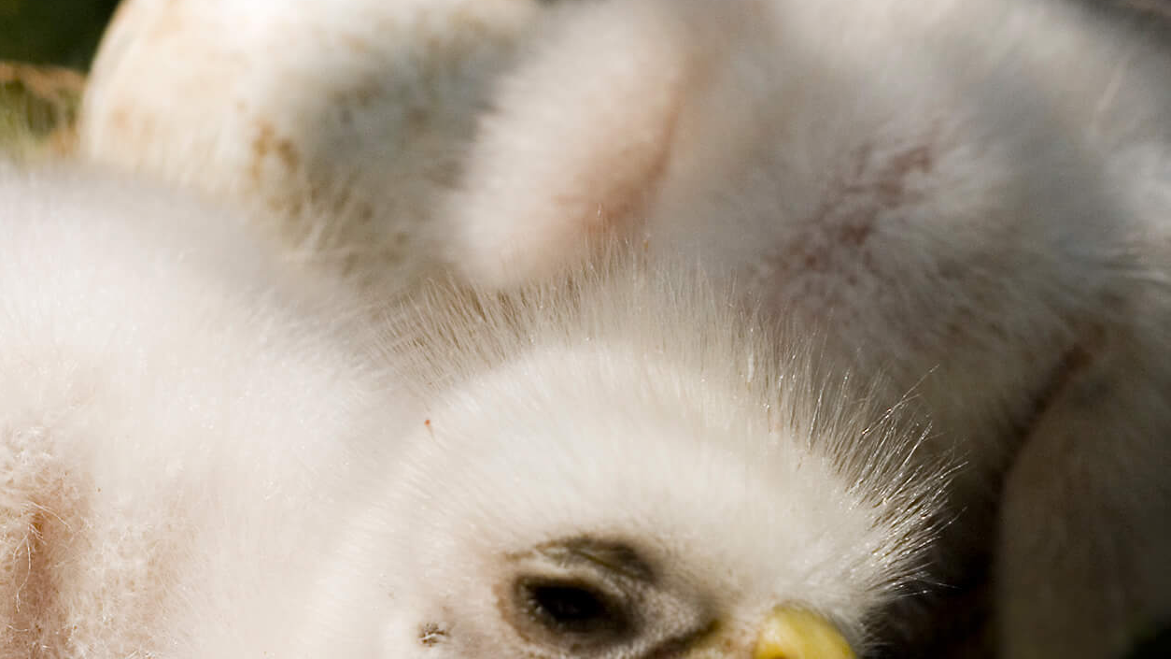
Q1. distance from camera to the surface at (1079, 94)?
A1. about 23.8 centimetres

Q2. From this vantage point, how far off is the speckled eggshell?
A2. about 25.0 centimetres

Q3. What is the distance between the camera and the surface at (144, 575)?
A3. about 20.9 centimetres

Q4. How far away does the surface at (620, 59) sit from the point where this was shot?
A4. about 24.0 centimetres

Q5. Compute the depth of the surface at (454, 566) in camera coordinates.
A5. about 18.9 centimetres

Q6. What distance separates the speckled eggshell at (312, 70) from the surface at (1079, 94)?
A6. about 7.3 centimetres

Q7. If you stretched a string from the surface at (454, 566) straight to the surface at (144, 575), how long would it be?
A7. about 3.2 centimetres

